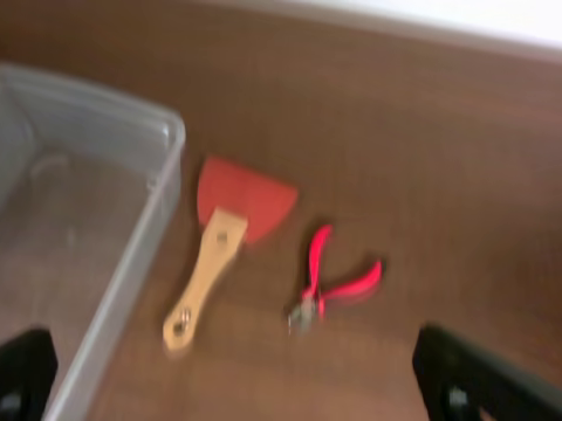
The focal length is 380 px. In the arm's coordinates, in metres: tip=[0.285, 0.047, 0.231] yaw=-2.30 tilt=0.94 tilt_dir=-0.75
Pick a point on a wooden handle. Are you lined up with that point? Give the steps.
Wooden handle: pixel (219, 244)
Going straight down, the gripper lands at: (225, 390)
Offset right in the picture ≈ -0.008 m
Offset up in the picture ≈ 0.122 m
Picture right, in the arm's axes = (cos(yaw), sin(yaw)) = (cos(-2.30), sin(-2.30)) = (-0.666, -0.746)
Picture up, in the arm's axes = (-sin(yaw), cos(yaw)) = (0.746, -0.666)
Move = offset right * picture right + offset up * picture up = -0.008 * (-0.666, -0.746) + 0.122 * (0.746, -0.666) = (0.096, -0.075) m
New position = tip + move = (0.285, 0.047) + (0.096, -0.075) = (0.381, -0.028) m
Length of the move = sqrt(0.096^2 + (-0.075)^2) = 0.122 m
Lined up (within 0.02 m)? 0.122 >= 0.02, so no
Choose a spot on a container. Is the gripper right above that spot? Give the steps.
Container: pixel (16, 215)
Going straight down, the gripper lands at: (225, 390)
Offset right in the picture ≈ -0.208 m
Offset up in the picture ≈ 0.151 m
Picture right, in the arm's axes = (cos(yaw), sin(yaw)) = (cos(-2.30), sin(-2.30)) = (-0.666, -0.746)
Picture up, in the arm's axes = (-sin(yaw), cos(yaw)) = (0.746, -0.666)
Move = offset right * picture right + offset up * picture up = -0.208 * (-0.666, -0.746) + 0.151 * (0.746, -0.666) = (0.251, 0.055) m
New position = tip + move = (0.285, 0.047) + (0.251, 0.055) = (0.536, 0.102) m
Length of the move = sqrt(0.251^2 + 0.055^2) = 0.257 m
Lined up (within 0.02 m)? 0.257 >= 0.02, so no
